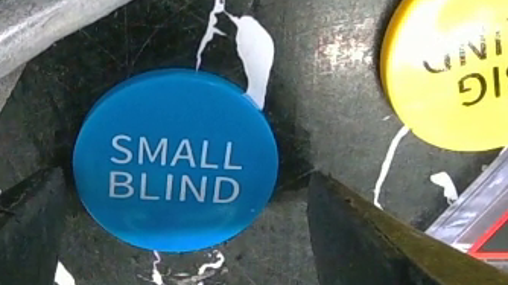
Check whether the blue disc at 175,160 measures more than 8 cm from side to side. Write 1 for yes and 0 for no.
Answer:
0
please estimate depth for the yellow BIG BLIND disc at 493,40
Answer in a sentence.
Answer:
Relative to the camera, the yellow BIG BLIND disc at 493,40 sits at a depth of 13.5 cm.
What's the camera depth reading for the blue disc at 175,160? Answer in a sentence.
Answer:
Relative to the camera, the blue disc at 175,160 sits at a depth of 14.0 cm.
